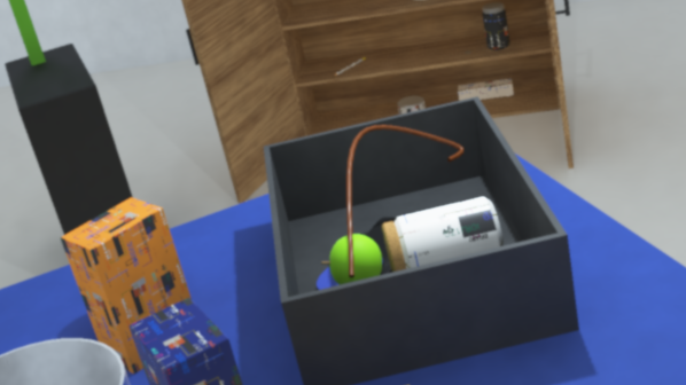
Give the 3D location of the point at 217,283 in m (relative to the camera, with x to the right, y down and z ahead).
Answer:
(-0.163, 0.118, 1.364)

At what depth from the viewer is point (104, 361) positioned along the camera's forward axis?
1.08 metres

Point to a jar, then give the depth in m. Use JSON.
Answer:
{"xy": [442, 234], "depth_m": 1.214}

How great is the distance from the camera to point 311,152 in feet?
4.68

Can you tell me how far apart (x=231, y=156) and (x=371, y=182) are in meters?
1.50

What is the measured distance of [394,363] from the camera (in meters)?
1.11

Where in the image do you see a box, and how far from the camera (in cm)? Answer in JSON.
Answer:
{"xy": [125, 272], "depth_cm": 118.2}

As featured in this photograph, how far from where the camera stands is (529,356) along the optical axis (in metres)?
1.10

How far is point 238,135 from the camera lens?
9.651 feet

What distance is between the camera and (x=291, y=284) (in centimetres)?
119.6

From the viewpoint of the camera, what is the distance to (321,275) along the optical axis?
1303 millimetres

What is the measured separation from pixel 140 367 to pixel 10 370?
6.50 inches

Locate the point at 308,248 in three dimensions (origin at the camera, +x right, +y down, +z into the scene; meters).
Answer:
(-0.046, 0.074, 1.391)

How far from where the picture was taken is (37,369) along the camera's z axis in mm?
1112

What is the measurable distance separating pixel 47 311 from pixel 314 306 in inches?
18.97
